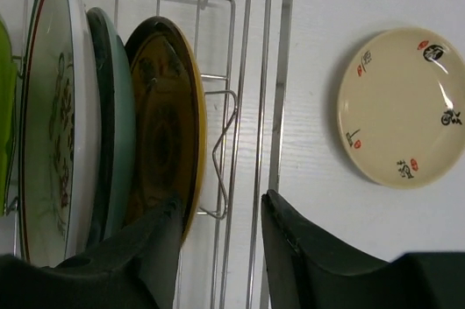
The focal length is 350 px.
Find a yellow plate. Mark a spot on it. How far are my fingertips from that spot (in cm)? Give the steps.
Where the fingertips would meet: at (220, 196), depth ≈ 14.9 cm
Yellow plate: at (407, 92), depth ≈ 33.0 cm
Forward = object depth − fingertip depth = 33.0 − 14.9 = 18.1 cm
Right of the fingertips ≈ 17.7 cm
Down from the fingertips ≈ -7.2 cm
Total distance = √(forward² + right² + down²) = √(18.1² + 17.7² + (-7.2)²) = 26.3 cm
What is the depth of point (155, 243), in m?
0.091
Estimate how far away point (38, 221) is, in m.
0.207
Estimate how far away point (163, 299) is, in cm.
9.8
